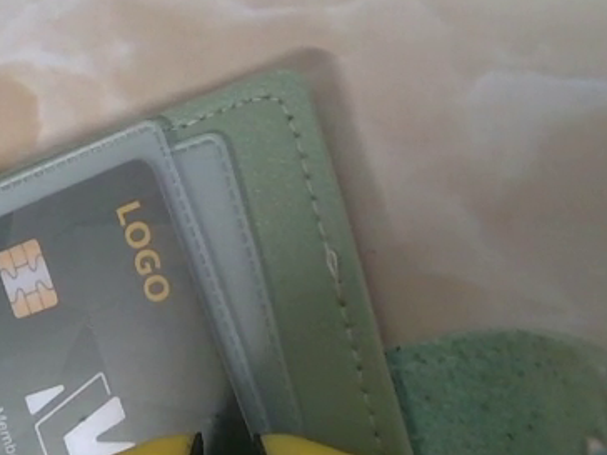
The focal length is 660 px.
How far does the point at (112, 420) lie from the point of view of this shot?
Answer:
around 9.9 cm
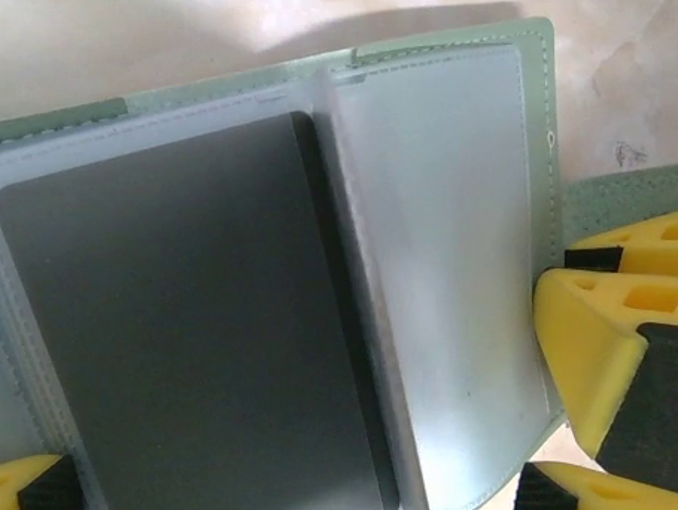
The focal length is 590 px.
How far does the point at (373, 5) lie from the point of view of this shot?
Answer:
around 12.4 cm
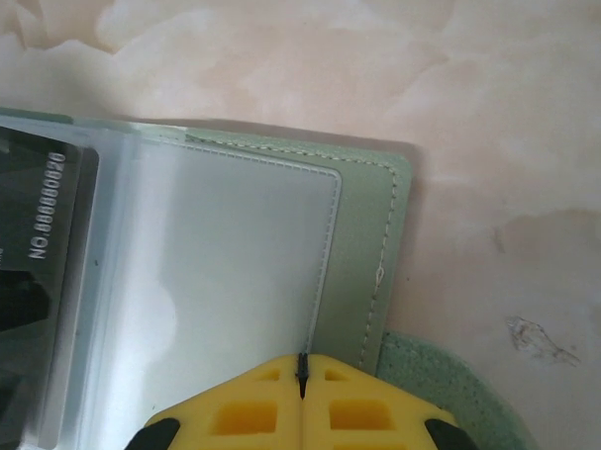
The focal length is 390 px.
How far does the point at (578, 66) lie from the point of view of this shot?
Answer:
around 8.5 cm
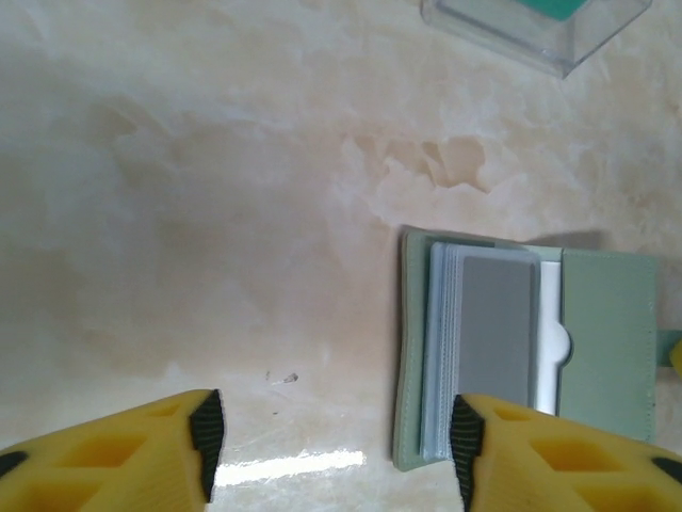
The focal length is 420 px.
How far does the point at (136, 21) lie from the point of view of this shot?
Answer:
around 14.0 cm
